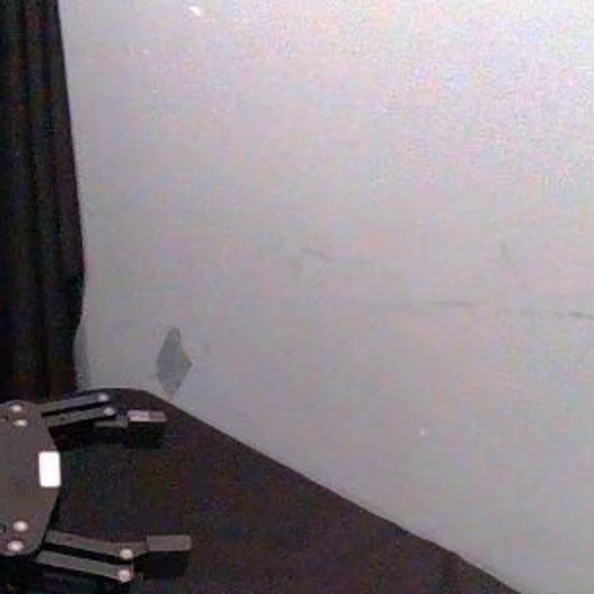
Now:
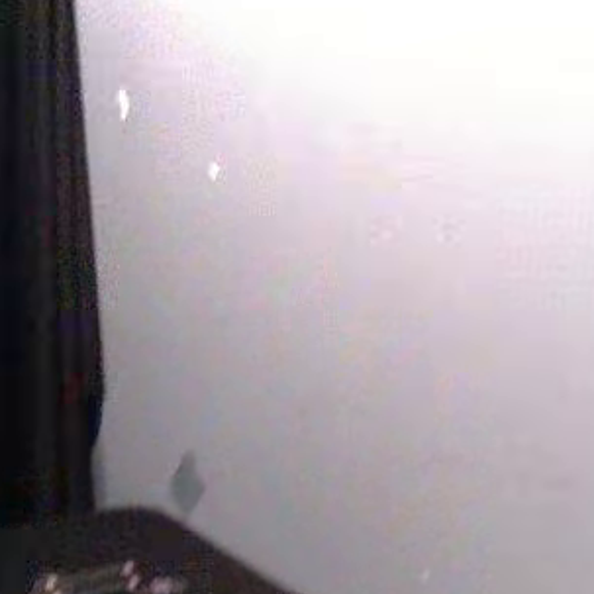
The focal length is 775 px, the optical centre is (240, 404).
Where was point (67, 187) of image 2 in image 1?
[38, 44]
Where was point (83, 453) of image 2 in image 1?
[64, 336]
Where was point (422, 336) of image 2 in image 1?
[422, 169]
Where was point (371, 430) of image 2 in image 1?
[366, 280]
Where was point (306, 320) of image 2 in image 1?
[296, 166]
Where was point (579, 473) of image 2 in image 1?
[592, 304]
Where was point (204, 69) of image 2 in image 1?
out of view
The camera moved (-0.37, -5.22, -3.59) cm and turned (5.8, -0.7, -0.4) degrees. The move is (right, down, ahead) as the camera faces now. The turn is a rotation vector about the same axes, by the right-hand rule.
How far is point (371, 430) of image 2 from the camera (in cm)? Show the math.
In image 1: (366, 280)
Lens distortion: small
Corrected for the turn = (366, 280) rotated by (-5.8, 0.7, 0.4) degrees = (375, 360)
Disparity in y = 360 - 430 = -70 px
Pixels from centre = 360 - 404 = -44 px
Depth = (focal length · move down - pixels from centre · move ahead) / disparity = (775 · (-5.22) - (-44) · (-3.59)) / (-70) = (-4045.5 - 157.96) / (-70) = -4203.46 / (-70) = 60.0 cm
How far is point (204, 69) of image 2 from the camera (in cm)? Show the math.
In image 1: out of view, so can't triangulate
Estimated depth ≈ 71.1 cm
